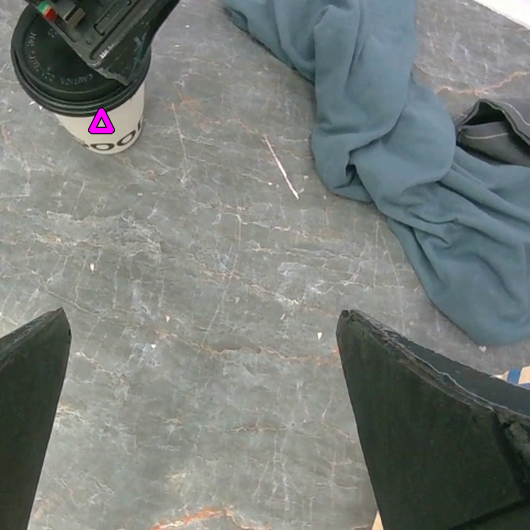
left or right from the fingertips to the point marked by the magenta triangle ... left
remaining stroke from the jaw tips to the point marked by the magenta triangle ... 0.200 metres
